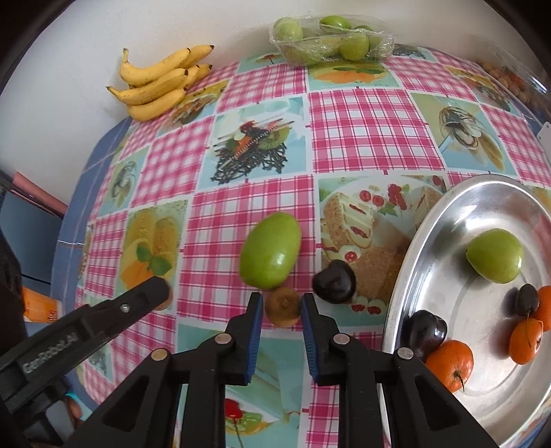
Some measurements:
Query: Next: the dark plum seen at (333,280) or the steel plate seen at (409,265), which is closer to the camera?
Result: the steel plate
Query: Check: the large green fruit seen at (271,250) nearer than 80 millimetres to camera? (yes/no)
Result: no
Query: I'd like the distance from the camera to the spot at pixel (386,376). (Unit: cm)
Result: 6.4 centimetres
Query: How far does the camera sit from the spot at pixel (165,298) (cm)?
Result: 12.6 centimetres
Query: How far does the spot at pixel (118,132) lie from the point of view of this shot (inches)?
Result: 15.2 inches
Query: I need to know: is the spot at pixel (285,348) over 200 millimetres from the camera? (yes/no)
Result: no
